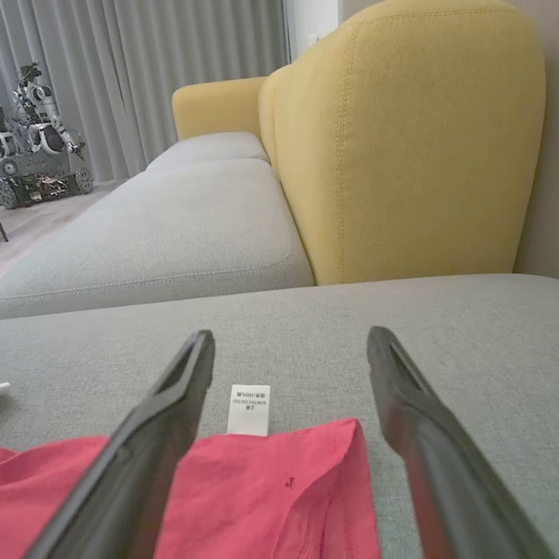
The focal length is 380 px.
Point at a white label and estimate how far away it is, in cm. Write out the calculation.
Pixel: (248, 408)
Edges: (247, 434), (250, 385)
Size in pixels = √((250 − 247)² + (434 − 385)²) = 49 px
Real size ≈ 3.0 cm
Distance from the camera = focal length × real size ÷ size in pixels = 380 × 3.0 ÷ 49 = 23.3 cm
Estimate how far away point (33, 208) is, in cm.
280.0
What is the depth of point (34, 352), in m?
0.366
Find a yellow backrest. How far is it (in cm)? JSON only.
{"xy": [408, 140], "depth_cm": 48.7}
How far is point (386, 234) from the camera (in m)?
0.551
